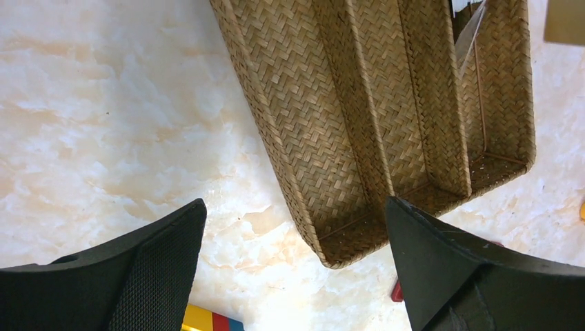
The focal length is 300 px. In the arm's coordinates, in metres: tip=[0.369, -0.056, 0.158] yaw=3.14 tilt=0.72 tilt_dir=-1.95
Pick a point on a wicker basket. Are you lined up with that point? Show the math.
Wicker basket: pixel (344, 49)
Going straight down, the gripper lands at: (250, 155)
Offset right in the picture ≈ 0.072 m
Offset up in the picture ≈ 0.092 m
Picture right, in the arm's axes = (cos(yaw), sin(yaw)) = (cos(3.14), sin(3.14)) = (-1.000, 0.002)
Picture up, in the arm's axes = (-sin(yaw), cos(yaw)) = (-0.002, -1.000)
Move = offset right × picture right + offset up × picture up = 0.072 × (-1.000, 0.002) + 0.092 × (-0.002, -1.000) = (-0.072, -0.092) m
Goal = tip + move = (0.369, -0.056) + (-0.072, -0.092) = (0.297, -0.148) m
Distance to move = √((-0.072)² + (-0.092)²) = 0.117 m
Lined up (within 0.02 m)? 0.117 ≥ 0.02, so no
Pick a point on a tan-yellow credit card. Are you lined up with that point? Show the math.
Tan-yellow credit card: pixel (569, 31)
Going straight down, the gripper lands at: (250, 155)
Offset right in the picture ≈ 0.389 m
Offset up in the picture ≈ 0.136 m
Picture right, in the arm's axes = (cos(yaw), sin(yaw)) = (cos(3.14), sin(3.14)) = (-1.000, 0.002)
Picture up, in the arm's axes = (-sin(yaw), cos(yaw)) = (-0.002, -1.000)
Move = offset right × picture right + offset up × picture up = 0.389 × (-1.000, 0.002) + 0.136 × (-0.002, -1.000) = (-0.389, -0.135) m
Goal = tip + move = (0.369, -0.056) + (-0.389, -0.135) = (-0.020, -0.191) m
Distance to move = √((-0.389)² + (-0.135)²) = 0.412 m
Lined up (within 0.02 m)? 0.412 ≥ 0.02, so no
